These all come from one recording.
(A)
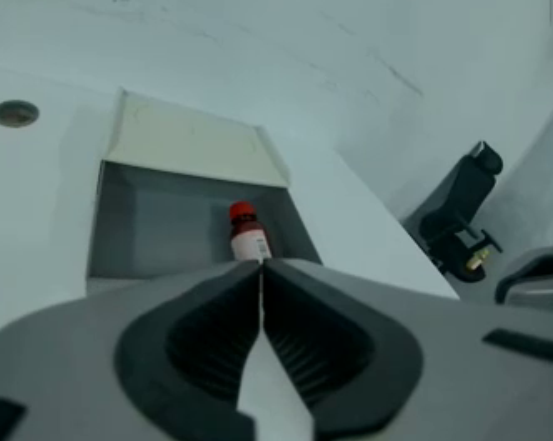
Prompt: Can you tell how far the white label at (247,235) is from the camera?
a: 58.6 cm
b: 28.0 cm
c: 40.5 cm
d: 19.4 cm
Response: b

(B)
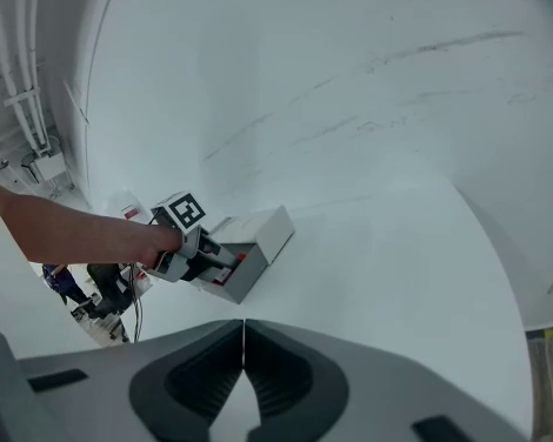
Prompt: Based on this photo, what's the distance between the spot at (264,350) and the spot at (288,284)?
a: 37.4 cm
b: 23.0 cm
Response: b

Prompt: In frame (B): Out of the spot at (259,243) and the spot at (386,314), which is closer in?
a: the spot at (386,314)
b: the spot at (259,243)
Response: a

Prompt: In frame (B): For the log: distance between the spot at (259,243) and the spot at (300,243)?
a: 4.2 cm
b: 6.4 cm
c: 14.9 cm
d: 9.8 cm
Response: d

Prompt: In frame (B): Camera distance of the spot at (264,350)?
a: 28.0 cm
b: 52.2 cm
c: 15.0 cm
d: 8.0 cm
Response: d

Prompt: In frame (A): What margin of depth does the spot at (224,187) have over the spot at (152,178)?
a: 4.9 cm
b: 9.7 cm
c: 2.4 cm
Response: a

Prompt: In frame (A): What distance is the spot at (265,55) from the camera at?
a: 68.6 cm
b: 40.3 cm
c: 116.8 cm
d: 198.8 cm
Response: b

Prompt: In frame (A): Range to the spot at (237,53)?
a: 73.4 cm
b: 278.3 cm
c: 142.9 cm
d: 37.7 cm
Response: d

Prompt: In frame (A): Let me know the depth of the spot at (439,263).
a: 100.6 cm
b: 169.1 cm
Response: b

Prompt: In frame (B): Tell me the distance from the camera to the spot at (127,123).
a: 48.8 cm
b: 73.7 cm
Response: b

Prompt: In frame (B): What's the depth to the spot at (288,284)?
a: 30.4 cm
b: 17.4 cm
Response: a

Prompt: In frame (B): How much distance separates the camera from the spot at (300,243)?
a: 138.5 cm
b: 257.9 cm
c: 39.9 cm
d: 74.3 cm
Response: c

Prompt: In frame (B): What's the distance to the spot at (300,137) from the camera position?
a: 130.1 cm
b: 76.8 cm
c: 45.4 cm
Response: c

